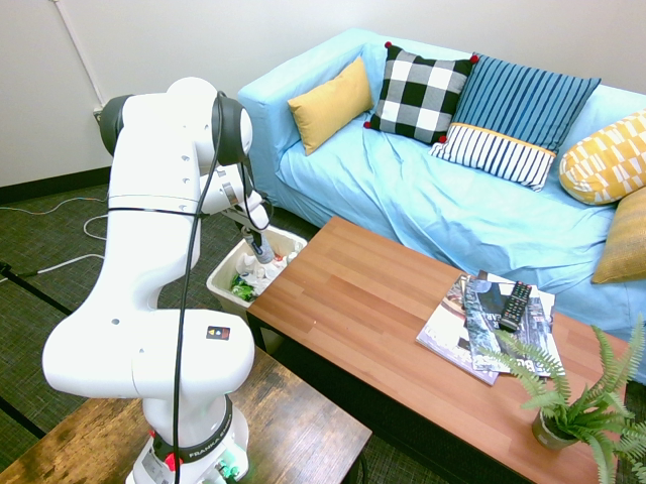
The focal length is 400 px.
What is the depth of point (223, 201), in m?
0.972
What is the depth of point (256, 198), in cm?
108.8
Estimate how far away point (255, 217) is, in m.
1.092
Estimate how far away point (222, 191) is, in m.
0.961
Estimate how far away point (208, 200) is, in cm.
95.6
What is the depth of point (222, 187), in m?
0.961
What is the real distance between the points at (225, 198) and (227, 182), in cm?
3.9
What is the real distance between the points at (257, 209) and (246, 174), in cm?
13.6
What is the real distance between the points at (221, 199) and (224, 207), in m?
0.028
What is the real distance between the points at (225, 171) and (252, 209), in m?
0.146
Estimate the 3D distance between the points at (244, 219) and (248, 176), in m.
0.186
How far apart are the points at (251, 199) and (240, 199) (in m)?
0.094
